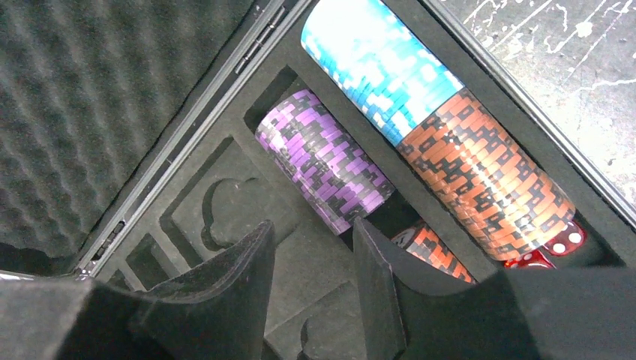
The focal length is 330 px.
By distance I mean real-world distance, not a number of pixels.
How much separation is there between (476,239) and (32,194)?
0.941 ft

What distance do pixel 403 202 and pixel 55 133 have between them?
215mm

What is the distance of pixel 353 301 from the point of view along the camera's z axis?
19.1 cm

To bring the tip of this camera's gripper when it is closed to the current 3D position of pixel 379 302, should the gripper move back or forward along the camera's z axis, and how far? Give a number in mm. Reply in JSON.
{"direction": "back", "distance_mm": 54}

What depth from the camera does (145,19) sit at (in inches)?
6.60

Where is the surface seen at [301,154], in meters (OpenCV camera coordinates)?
(-0.008, -0.013, 0.154)

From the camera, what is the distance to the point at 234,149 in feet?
0.66

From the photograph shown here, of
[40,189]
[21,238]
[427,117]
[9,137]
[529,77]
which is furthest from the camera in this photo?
[21,238]

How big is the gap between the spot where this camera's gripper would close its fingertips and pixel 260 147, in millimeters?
59

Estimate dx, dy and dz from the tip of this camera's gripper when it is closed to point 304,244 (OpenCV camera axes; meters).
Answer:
(-0.006, 0.015, 0.034)

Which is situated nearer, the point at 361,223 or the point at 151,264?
the point at 361,223

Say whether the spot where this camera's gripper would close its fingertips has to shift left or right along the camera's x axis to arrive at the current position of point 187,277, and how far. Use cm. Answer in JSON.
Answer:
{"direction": "left", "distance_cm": 3.1}

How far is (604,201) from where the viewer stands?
131 mm

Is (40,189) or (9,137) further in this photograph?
(40,189)

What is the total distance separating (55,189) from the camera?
228mm

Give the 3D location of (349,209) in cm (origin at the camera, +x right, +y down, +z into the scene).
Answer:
(1.4, 1.2, 15.1)

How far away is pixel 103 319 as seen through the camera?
0.04 meters

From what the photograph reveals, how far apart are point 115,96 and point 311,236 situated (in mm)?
143

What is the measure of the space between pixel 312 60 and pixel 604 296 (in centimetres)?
15.1

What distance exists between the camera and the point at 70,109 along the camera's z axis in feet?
0.64

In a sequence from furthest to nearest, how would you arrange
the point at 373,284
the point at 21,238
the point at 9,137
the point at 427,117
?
the point at 21,238 → the point at 9,137 → the point at 427,117 → the point at 373,284

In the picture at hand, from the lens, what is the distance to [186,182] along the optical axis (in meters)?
0.21

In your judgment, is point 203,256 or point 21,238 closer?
point 203,256

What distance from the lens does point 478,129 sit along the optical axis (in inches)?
5.09

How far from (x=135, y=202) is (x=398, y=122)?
0.19 m

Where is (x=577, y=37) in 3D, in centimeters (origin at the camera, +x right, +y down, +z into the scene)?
(13.1, -7.4, 16.3)

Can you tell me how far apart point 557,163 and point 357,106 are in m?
0.09
